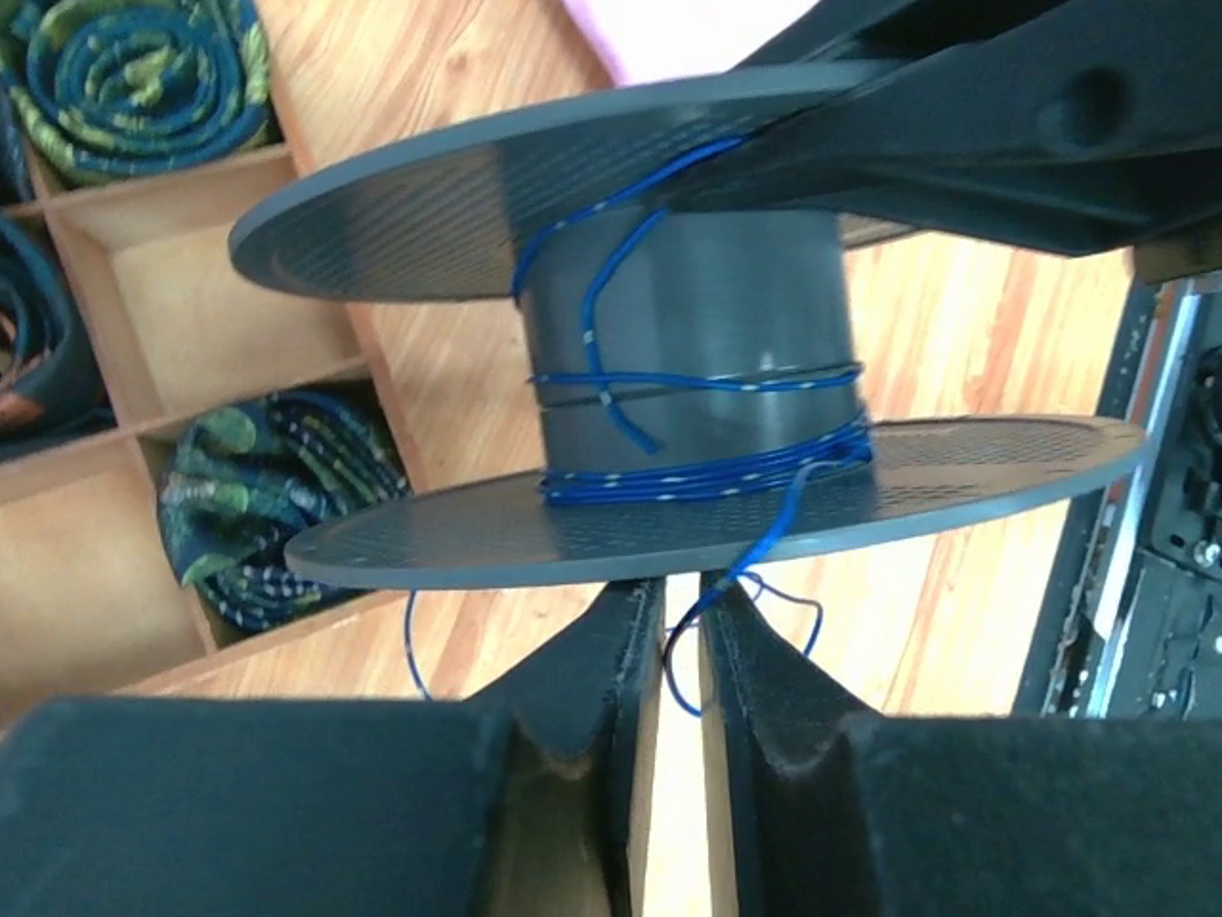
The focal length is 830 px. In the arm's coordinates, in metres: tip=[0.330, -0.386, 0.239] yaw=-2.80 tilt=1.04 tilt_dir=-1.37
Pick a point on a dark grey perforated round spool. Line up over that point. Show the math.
Dark grey perforated round spool: at (401, 228)
Going straight down, the gripper lands at: (566, 580)
Offset right in the image: about -0.051 m
Offset up in the image: about 0.057 m
Image right, in the arm's axes = (cos(yaw), sin(yaw)) = (cos(-2.80), sin(-2.80)) = (-0.942, -0.335)
Image up, in the arm's axes = (-sin(yaw), cos(yaw)) = (0.335, -0.942)
Move = offset right * image right + offset up * image up = -0.051 * (-0.942, -0.335) + 0.057 * (0.335, -0.942) = (0.067, -0.037) m
Goal = tip + move = (0.330, -0.386) + (0.067, -0.037) = (0.397, -0.423) m
Distance to move = sqrt(0.067^2 + (-0.037)^2) = 0.077 m
Already lined up (within 0.02 m)? 0.077 >= 0.02, so no
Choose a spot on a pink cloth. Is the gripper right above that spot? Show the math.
Pink cloth: at (659, 39)
Going straight down, the gripper lands at: (566, 580)
Offset right in the image: about 0.029 m
Offset up in the image: about 0.243 m
Image right, in the arm's axes = (cos(yaw), sin(yaw)) = (cos(-2.80), sin(-2.80)) = (-0.942, -0.335)
Image up, in the arm's axes = (-sin(yaw), cos(yaw)) = (0.335, -0.942)
Move = offset right * image right + offset up * image up = 0.029 * (-0.942, -0.335) + 0.243 * (0.335, -0.942) = (0.054, -0.239) m
Goal = tip + move = (0.330, -0.386) + (0.054, -0.239) = (0.384, -0.625) m
Distance to move = sqrt(0.054^2 + (-0.239)^2) = 0.245 m
Lined up (within 0.02 m)? 0.245 >= 0.02, so no
